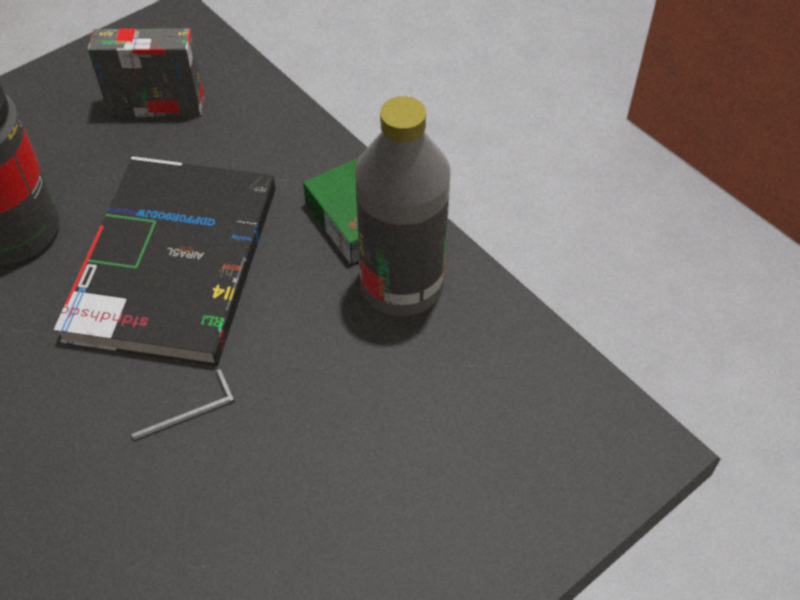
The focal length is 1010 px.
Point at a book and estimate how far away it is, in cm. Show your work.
Pixel: (169, 262)
Opposite edges: (96, 236), (244, 284)
Size in pixels = sqrt((244 - 96)^2 + (284 - 236)^2) = 156 px
Real size: about 12.9 cm
Depth = focal length * real size / size in pixels = 1010 * 12.9 / 156 = 83.5 cm
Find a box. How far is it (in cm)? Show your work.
Pixel: (147, 72)
Opposite edges: (95, 73), (198, 73)
Size in pixels = 198 - 95 = 103 px
Real size: about 8.7 cm
Depth = focal length * real size / size in pixels = 1010 * 8.7 / 103 = 85.3 cm
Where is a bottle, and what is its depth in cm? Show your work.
Pixel: (402, 212)
Opposite edges: (356, 206), (448, 206)
Size in pixels = 448 - 356 = 92 px
Real size: about 6.4 cm
Depth = focal length * real size / size in pixels = 1010 * 6.4 / 92 = 70.3 cm
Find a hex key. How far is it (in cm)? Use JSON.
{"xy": [193, 412], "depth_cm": 72.8}
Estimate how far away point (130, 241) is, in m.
0.804
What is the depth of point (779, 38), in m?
1.529
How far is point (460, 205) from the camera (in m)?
1.778
